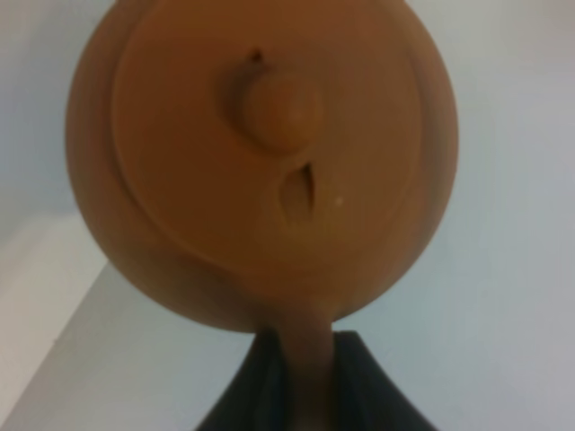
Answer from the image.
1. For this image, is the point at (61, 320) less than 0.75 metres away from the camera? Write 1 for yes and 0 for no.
1
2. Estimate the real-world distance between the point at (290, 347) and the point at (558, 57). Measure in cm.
31.5 centimetres.
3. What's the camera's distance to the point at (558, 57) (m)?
0.343 metres.
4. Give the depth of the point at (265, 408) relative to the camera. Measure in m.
0.086 metres.
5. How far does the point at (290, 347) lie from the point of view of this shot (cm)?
10.7 centimetres.
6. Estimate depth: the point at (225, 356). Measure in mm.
337 millimetres.
